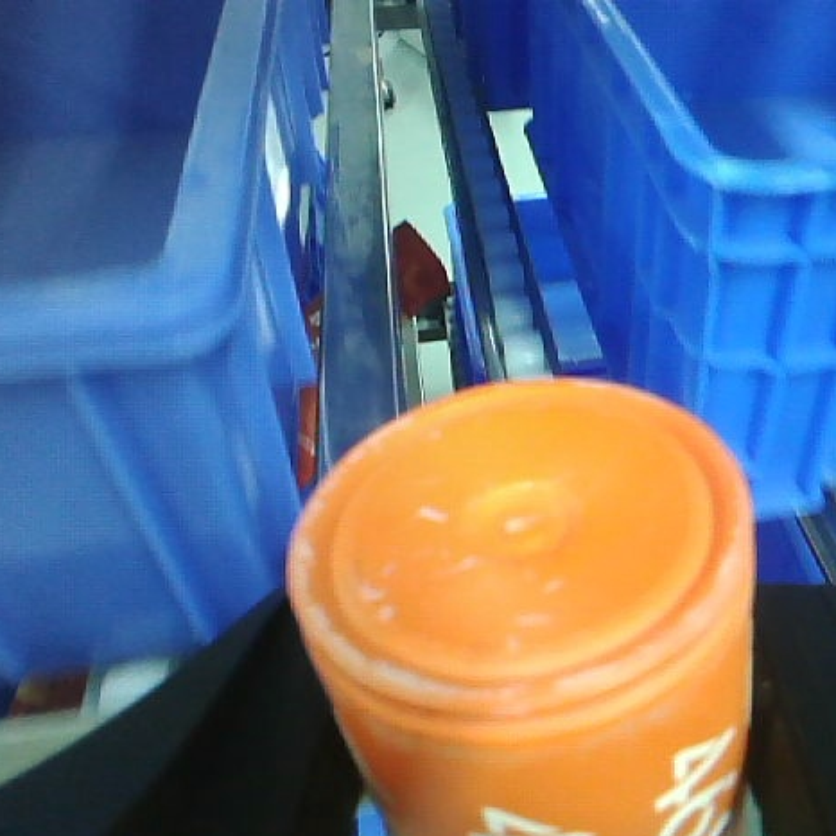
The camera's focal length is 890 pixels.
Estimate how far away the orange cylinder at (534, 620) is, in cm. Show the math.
Physical size ≈ 4.2 cm
Opposite edges: (298, 620), (750, 620)
Apparent size = 750 - 298 = 452 px
Distance = focal length · physical size / apparent size = 890 · 4.2 / 452 = 8.3 cm
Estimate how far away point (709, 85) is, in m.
0.720
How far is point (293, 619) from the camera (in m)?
0.102
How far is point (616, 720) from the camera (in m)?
0.075
